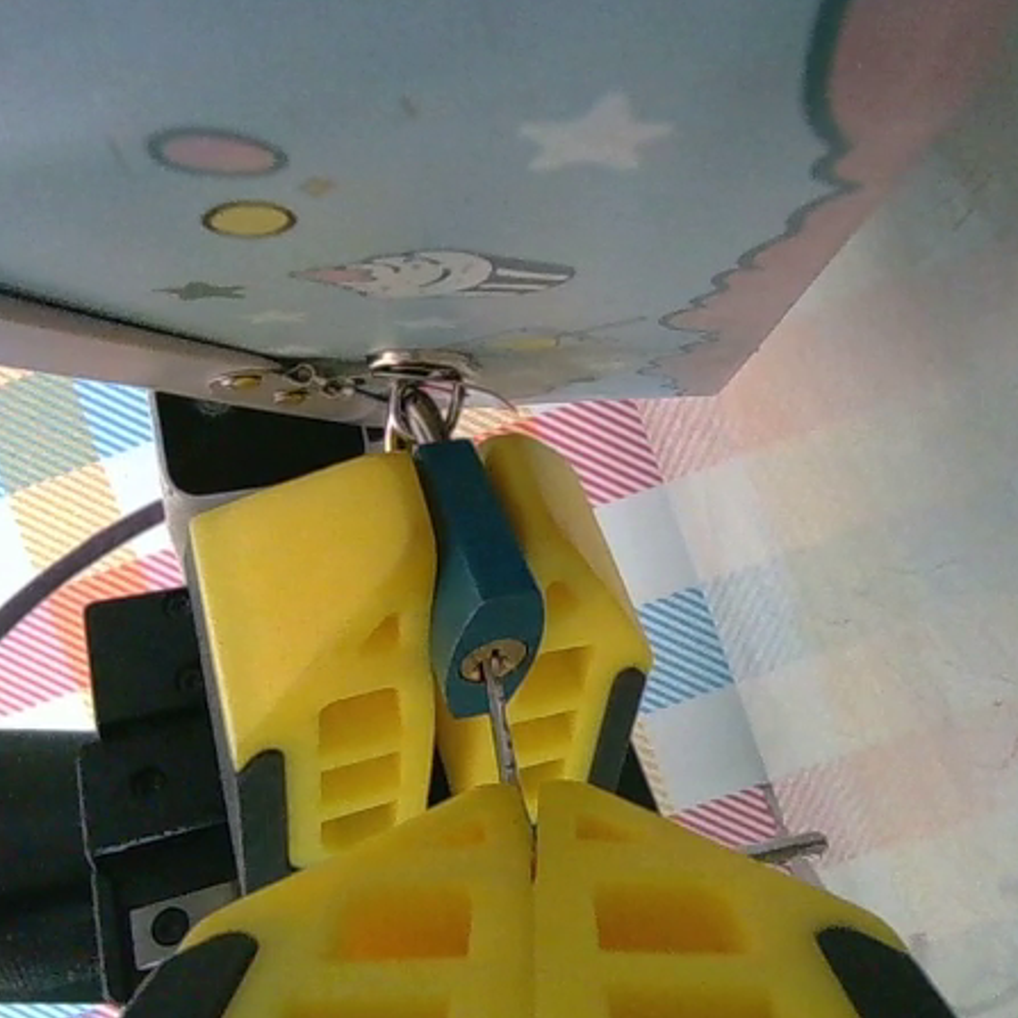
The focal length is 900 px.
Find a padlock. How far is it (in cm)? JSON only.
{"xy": [479, 593], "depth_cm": 9.4}
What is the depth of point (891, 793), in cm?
31.7
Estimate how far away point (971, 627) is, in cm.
19.7
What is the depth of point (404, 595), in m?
0.099
